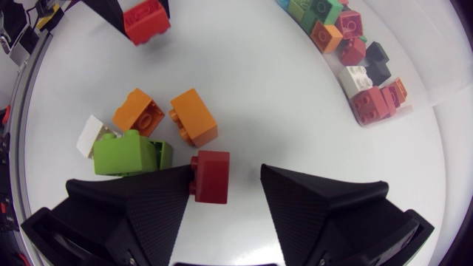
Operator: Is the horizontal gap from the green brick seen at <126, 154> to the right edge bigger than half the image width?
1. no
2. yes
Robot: 2
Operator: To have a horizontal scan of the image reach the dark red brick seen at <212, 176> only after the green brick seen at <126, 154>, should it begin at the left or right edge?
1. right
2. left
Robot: 2
